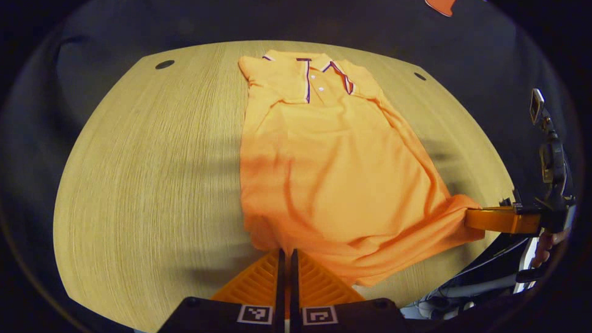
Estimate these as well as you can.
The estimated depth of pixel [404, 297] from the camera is 6 inches.
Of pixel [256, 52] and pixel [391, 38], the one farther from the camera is pixel [391, 38].
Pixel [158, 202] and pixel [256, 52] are 19 inches apart.
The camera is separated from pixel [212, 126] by 10 inches.
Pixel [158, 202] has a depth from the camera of 7 inches.
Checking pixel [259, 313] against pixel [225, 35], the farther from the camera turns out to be pixel [225, 35].
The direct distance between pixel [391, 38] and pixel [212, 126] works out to 29 inches.
